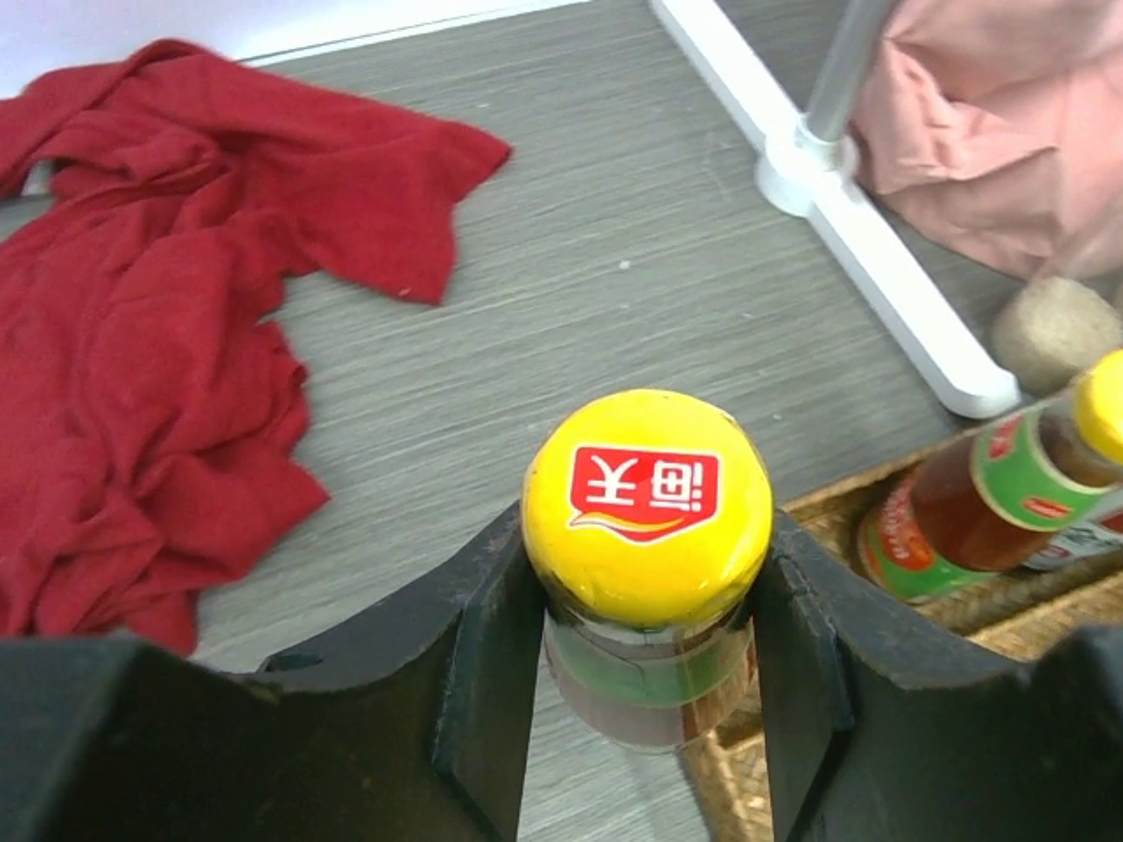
(1) 20 millimeters of clearance, enough for the yellow-capped sauce bottle at (644, 507)?
A. No B. Yes
Solution: A.
